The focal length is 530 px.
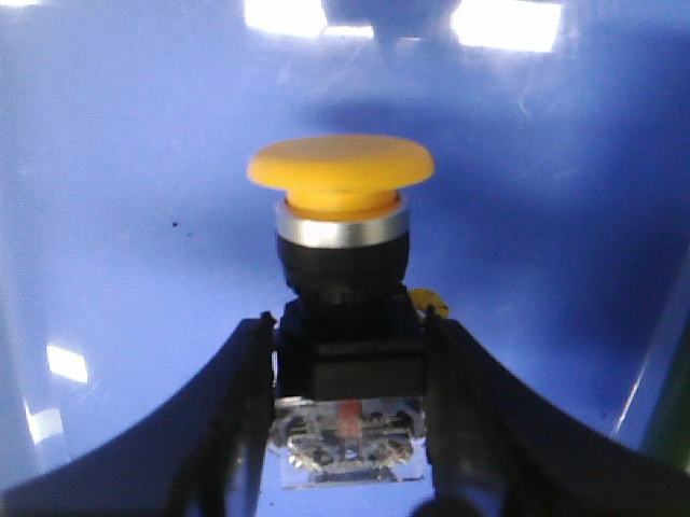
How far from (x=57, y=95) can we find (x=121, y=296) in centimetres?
6.7

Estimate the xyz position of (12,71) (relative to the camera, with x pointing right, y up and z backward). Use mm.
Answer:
(-94, 46, -151)

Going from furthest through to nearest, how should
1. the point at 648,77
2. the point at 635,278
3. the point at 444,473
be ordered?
the point at 635,278
the point at 648,77
the point at 444,473

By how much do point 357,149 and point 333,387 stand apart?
0.165 feet

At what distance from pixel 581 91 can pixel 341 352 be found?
0.092m

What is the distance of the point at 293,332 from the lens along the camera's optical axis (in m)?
0.116

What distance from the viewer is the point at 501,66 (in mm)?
138

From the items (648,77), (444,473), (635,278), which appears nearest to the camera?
(444,473)

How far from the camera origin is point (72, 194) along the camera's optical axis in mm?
166

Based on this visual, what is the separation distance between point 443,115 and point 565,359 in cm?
9.0

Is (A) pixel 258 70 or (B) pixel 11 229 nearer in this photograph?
(A) pixel 258 70

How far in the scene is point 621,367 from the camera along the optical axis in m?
0.172

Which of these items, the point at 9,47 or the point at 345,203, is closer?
the point at 345,203

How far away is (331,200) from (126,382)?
133mm

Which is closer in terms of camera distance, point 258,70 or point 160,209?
point 258,70

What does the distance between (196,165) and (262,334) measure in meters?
0.069

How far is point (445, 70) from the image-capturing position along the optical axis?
0.141 metres

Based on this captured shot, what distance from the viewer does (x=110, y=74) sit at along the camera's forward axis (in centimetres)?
15.1

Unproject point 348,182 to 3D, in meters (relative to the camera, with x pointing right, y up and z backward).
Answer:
(0.001, 0.010, -0.101)

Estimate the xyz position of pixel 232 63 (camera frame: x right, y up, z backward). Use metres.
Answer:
(-0.031, 0.047, -0.146)

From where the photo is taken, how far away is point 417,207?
0.517 ft

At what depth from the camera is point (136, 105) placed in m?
0.154

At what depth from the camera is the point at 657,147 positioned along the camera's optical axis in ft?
0.463
